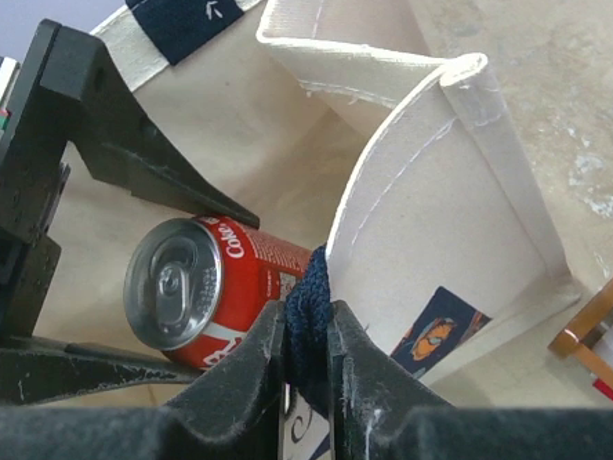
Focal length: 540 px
Measured from the camera, the farther of the spot at pixel x=170, y=225 and the spot at pixel x=285, y=188 is the spot at pixel x=285, y=188.
The distance from the camera to the spot at pixel x=195, y=96 comes out to 25 cm.
Of the spot at pixel x=202, y=39 and the spot at pixel x=182, y=398, the camera is closer to the spot at pixel x=182, y=398.
